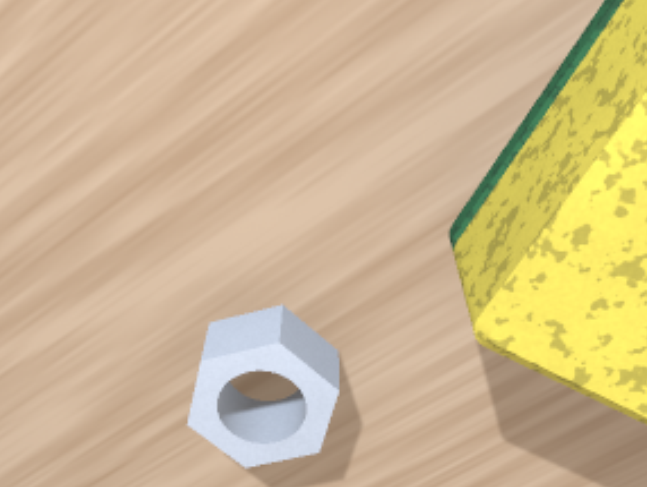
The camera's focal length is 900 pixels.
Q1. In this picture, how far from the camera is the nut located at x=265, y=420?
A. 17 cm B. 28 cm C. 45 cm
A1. A

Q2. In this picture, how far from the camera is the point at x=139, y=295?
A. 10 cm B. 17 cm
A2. B

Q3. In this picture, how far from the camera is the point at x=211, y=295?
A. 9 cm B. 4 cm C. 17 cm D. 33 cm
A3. C

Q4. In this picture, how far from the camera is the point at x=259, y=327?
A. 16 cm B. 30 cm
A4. A

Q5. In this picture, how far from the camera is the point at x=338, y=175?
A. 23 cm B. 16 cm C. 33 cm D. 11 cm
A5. B

